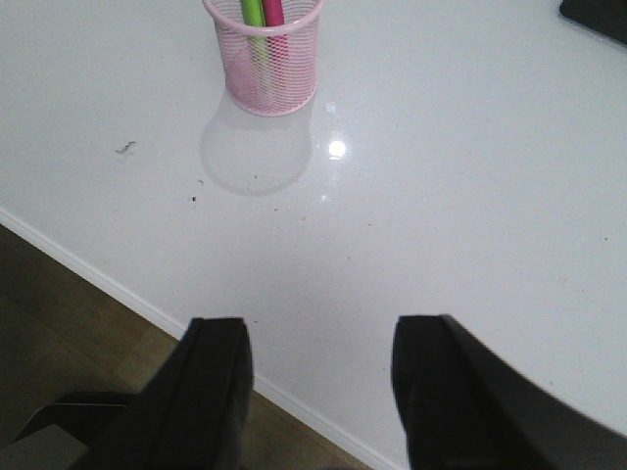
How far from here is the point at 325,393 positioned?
31.3 cm

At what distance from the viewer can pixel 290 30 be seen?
0.32 meters

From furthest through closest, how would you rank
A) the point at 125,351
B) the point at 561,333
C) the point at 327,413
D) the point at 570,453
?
1. the point at 125,351
2. the point at 561,333
3. the point at 327,413
4. the point at 570,453

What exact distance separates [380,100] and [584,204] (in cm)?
18.2

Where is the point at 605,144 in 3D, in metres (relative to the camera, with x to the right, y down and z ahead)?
(0.236, -0.066, 0.395)

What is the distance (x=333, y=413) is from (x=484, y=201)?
19.4 centimetres

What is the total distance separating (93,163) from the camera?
0.39 m

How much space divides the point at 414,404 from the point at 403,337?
0.049ft

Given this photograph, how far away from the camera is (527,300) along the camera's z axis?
13.39 inches

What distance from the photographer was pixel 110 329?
1124mm

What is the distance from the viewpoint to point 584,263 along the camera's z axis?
0.35 meters

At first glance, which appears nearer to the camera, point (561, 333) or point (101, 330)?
point (561, 333)

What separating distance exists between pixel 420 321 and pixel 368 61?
37.0cm

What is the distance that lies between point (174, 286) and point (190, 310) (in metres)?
0.02

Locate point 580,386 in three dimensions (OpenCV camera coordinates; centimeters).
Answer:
(17.2, 10.5, 31.6)

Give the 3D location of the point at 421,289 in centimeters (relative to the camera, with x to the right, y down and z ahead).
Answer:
(7.5, 4.6, 34.3)

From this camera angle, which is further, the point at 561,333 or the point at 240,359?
the point at 561,333

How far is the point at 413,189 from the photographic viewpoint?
1.240 feet

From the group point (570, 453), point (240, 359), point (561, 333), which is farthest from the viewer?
point (561, 333)

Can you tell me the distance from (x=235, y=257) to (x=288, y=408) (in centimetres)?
11.2

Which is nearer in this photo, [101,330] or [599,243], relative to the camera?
[599,243]

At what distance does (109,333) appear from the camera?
1.12 metres

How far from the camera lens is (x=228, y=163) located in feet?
1.27
